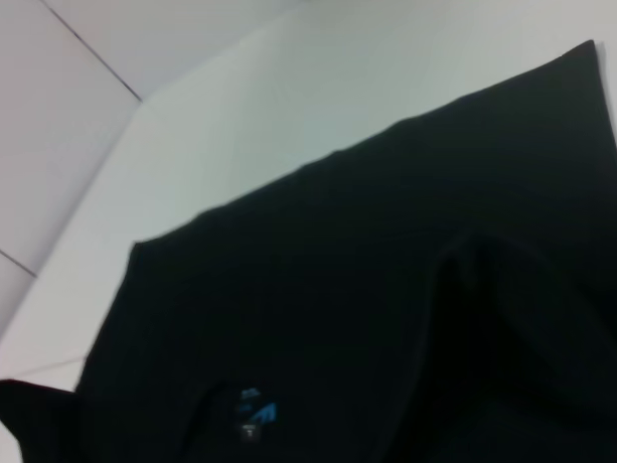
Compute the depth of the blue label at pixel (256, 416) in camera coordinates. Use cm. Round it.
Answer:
Maybe 42 cm.
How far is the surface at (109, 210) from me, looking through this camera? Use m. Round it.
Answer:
Roughly 0.88 m from the viewpoint.
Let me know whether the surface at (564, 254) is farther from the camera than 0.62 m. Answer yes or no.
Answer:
No
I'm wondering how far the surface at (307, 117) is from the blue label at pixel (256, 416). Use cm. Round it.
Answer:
About 36 cm.
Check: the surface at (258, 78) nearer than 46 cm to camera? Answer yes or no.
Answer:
No
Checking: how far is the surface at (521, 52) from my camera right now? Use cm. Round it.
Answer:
The surface at (521, 52) sits about 51 cm away.
